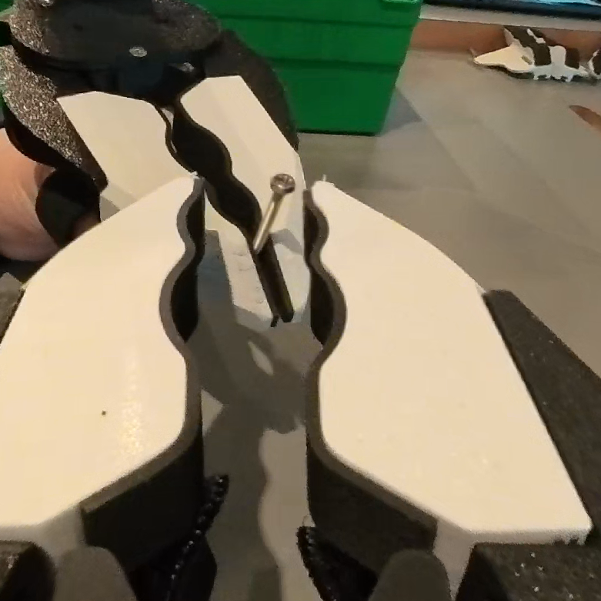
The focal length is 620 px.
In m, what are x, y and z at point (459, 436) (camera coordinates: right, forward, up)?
(0.018, 0.075, -0.015)

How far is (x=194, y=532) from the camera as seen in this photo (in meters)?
0.185

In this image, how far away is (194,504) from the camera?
0.260 ft

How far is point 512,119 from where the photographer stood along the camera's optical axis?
501 mm

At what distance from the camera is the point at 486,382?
8.2 centimetres

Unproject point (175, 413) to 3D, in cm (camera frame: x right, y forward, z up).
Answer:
(-1.5, 7.5, -1.3)

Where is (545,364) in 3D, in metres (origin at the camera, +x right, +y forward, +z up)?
(0.031, 0.085, -0.007)

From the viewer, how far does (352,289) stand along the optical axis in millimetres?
95

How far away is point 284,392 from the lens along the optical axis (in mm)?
234

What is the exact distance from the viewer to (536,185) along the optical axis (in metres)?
0.406

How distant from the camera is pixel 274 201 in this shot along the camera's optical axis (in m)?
0.147

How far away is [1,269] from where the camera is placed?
10.47 inches
